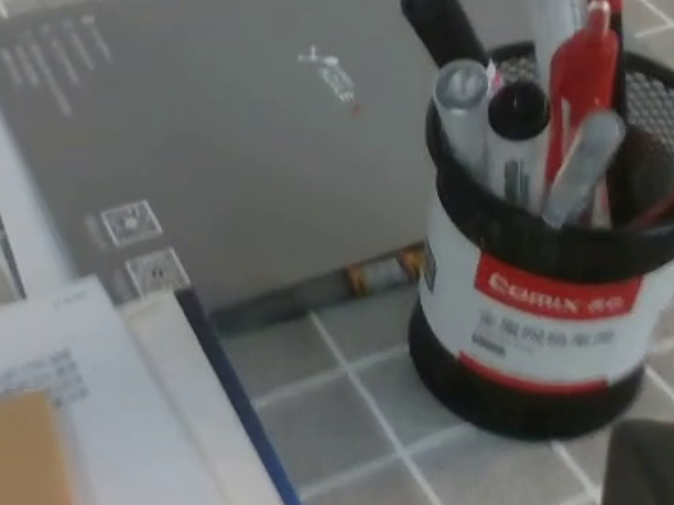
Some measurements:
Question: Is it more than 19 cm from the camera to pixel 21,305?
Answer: Yes

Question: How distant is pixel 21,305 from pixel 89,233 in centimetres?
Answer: 9.5 cm

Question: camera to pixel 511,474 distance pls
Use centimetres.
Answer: 37.5 cm

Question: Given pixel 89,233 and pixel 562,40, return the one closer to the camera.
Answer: Pixel 562,40

